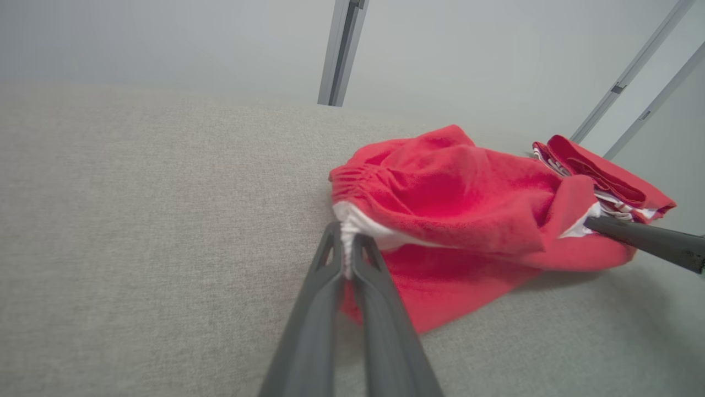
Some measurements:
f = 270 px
The camera is separated from the surface at <185, 373> by 11.5 cm.
The camera is separated from the surface at <101, 157> by 18.8 cm.
The distance from the camera to the surface at <602, 226> is 22.2 cm.
The range from the camera to the surface at <218, 199> is 18.7 cm.
Looking through the camera, the surface at <227, 52> is about 53.9 cm away.
